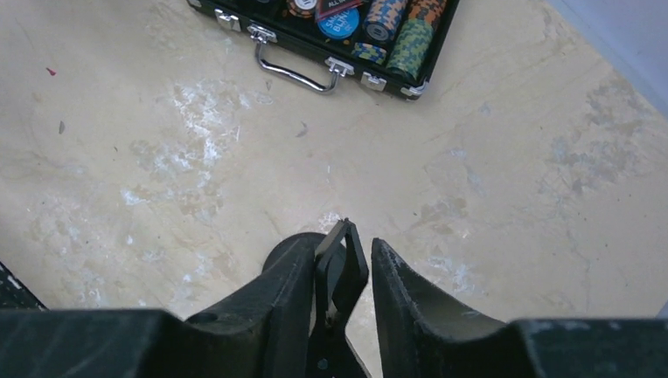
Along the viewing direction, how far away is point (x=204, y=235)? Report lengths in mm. About 431 mm.
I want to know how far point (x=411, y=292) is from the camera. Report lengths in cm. About 9.5 cm.
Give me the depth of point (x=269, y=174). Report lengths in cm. About 44.7 cm.
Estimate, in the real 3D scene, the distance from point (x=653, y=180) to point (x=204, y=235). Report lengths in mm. About 576 mm.
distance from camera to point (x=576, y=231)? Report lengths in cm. About 46.6 cm.
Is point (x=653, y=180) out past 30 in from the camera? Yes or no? No.
